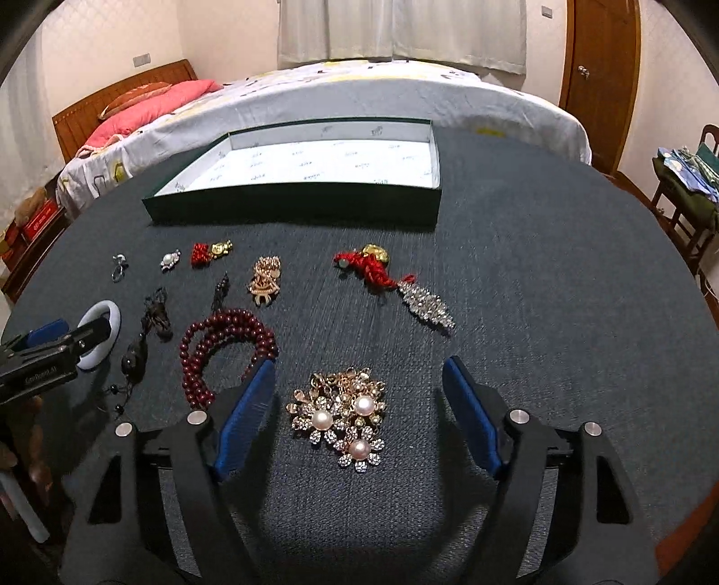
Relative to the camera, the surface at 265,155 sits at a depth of 349 mm.
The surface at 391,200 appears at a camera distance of 200 mm.
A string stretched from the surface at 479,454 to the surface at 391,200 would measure 178 mm.
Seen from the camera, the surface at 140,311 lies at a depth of 174 mm.
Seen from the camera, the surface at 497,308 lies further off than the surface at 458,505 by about 69 mm.
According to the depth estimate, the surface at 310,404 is 119 mm from the camera.
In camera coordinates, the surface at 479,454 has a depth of 67 mm.
